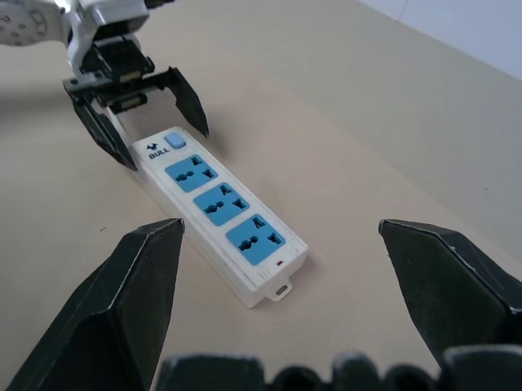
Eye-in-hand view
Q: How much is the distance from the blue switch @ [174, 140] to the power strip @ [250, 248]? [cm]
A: Roughly 13.0 centimetres
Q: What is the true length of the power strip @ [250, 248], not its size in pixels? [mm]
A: Roughly 185 millimetres
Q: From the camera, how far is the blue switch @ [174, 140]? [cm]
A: Roughly 29.8 centimetres
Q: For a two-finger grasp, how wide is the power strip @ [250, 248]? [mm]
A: Roughly 63 millimetres
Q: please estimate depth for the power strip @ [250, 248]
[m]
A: Roughly 0.235 metres
